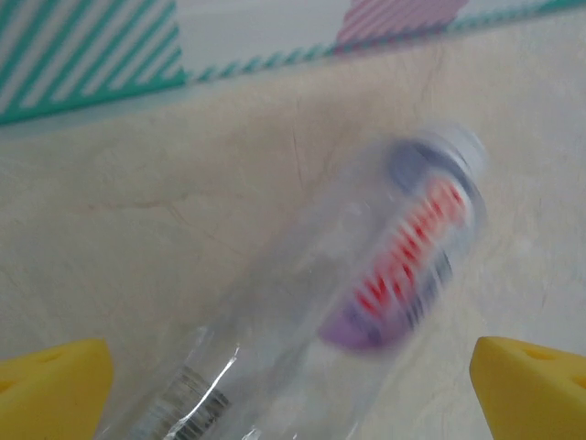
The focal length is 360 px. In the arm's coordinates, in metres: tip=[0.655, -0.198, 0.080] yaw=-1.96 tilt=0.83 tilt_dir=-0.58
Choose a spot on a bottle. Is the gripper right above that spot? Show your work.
Bottle: at (318, 318)
Spot straight below the gripper: (264, 357)
Offset right in the picture ~ 0.021 m
Offset up in the picture ~ 0.014 m
Picture right, in the arm's axes = (cos(yaw), sin(yaw)) = (cos(-1.96), sin(-1.96)) = (-0.379, -0.925)
Picture up, in the arm's axes = (-sin(yaw), cos(yaw)) = (0.925, -0.379)
Move = offset right * picture right + offset up * picture up = 0.021 * (-0.379, -0.925) + 0.014 * (0.925, -0.379) = (0.005, -0.025) m
New position = tip + move = (0.655, -0.198) + (0.005, -0.025) = (0.660, -0.223) m
Length of the move = sqrt(0.005**2 + (-0.025)**2) = 0.025 m
Lined up (within 0.02 m)? 0.025 >= 0.02, so no
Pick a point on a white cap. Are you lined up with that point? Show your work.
White cap: at (452, 137)
Spot straight below the gripper: (264, 357)
Offset right in the picture ~ 0.096 m
Offset up in the picture ~ 0.105 m
Picture right, in the arm's axes = (cos(yaw), sin(yaw)) = (cos(-1.96), sin(-1.96)) = (-0.379, -0.925)
Picture up, in the arm's axes = (-sin(yaw), cos(yaw)) = (0.925, -0.379)
Move = offset right * picture right + offset up * picture up = 0.096 * (-0.379, -0.925) + 0.105 * (0.925, -0.379) = (0.061, -0.129) m
New position = tip + move = (0.655, -0.198) + (0.061, -0.129) = (0.716, -0.327) m
Length of the move = sqrt(0.061**2 + (-0.129)**2) = 0.143 m
Lined up (within 0.02 m)? 0.143 >= 0.02, so no
